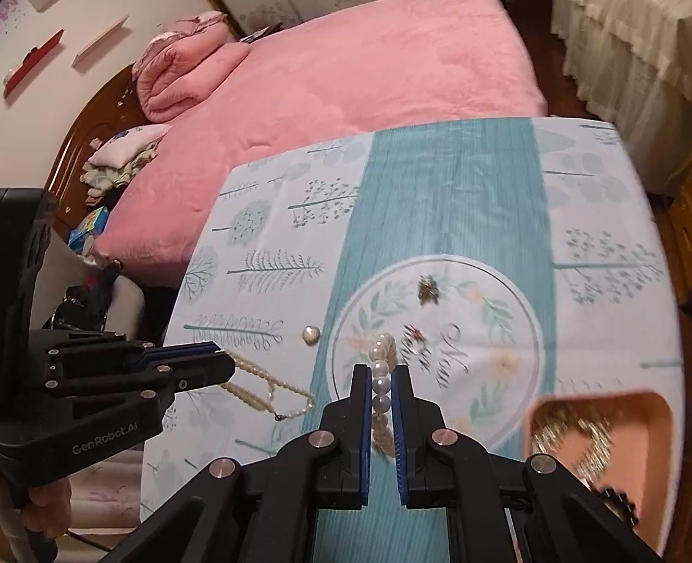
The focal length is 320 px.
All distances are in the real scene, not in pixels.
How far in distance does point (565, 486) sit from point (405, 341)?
0.25 m

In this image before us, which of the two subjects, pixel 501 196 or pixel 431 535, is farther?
pixel 501 196

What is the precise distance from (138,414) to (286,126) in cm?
90.4

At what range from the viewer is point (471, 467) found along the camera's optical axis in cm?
6.3

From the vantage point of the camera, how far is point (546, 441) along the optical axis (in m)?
0.19

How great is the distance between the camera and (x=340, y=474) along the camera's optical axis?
2.79 inches

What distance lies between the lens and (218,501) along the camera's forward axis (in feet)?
0.18

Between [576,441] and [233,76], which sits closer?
[576,441]

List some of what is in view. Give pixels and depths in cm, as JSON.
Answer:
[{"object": "printed leaf wreath", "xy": [436, 352], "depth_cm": 27.9}, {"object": "tabletop", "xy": [598, 191], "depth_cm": 27.4}]

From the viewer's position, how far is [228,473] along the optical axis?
0.216ft

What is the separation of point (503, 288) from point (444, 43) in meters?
0.93

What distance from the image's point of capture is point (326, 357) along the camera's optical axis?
1.060ft

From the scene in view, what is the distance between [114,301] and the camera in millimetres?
948

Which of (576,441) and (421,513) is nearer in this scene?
(576,441)

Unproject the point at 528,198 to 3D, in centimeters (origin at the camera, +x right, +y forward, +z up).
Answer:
(20.1, 30.9, 9.7)

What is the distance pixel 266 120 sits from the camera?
0.92m

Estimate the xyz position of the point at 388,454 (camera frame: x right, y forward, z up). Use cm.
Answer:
(3.4, 24.7, -14.9)

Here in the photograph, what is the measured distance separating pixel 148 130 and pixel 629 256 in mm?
1962
